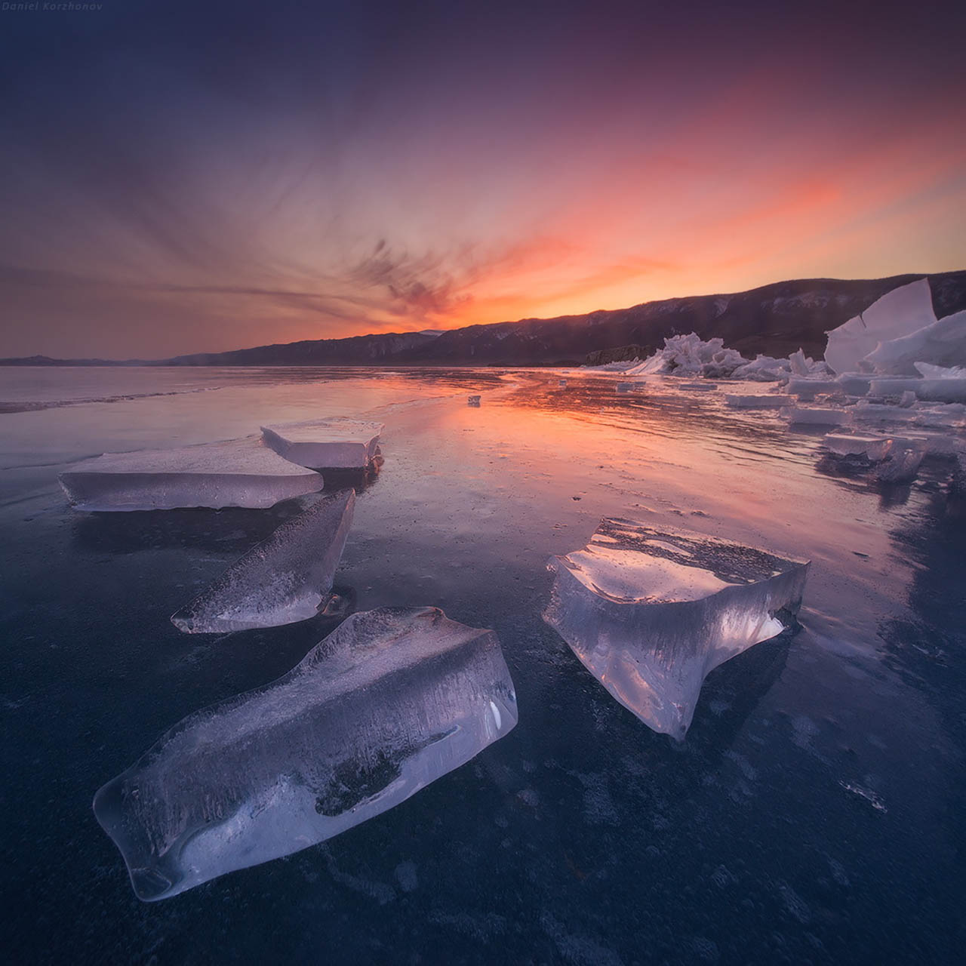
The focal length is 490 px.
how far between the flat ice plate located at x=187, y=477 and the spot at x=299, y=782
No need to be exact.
Around 129 cm
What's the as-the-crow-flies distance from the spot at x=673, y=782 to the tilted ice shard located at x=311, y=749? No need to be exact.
Around 57 cm
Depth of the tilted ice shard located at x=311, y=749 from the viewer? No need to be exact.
Around 75 cm
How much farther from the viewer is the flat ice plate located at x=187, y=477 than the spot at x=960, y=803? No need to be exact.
Around 92 cm
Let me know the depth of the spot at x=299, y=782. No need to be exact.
Around 73 cm
